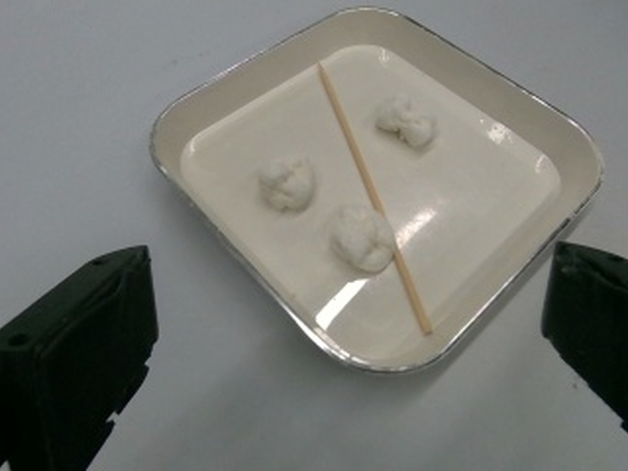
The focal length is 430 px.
the point at (385, 373) / the wooden stick located at (373, 197) distance:
0.078 m
distance the small white tray located at (517, 126) to the point at (432, 163):
0.047 m
camera depth of the wooden stick located at (373, 197):
0.183 m
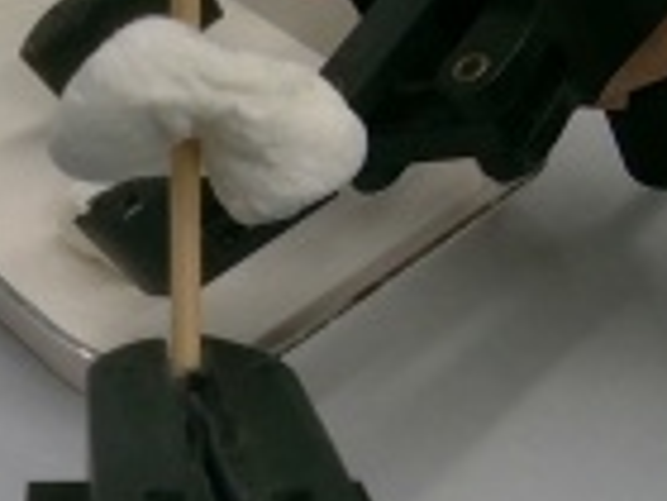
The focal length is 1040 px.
the point at (497, 446) / the point at (83, 374) distance:
0.084 m
distance the point at (616, 93) to the point at (402, 16):
0.056 m
camera depth of the point at (16, 11):
0.271 m
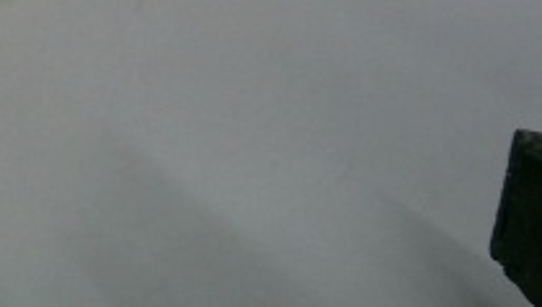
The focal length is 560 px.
the point at (78, 96) / the point at (32, 267) distance:
0.046 m
distance the point at (40, 140) to the point at (140, 91):
0.029 m
camera depth of the point at (40, 140):
0.135 m
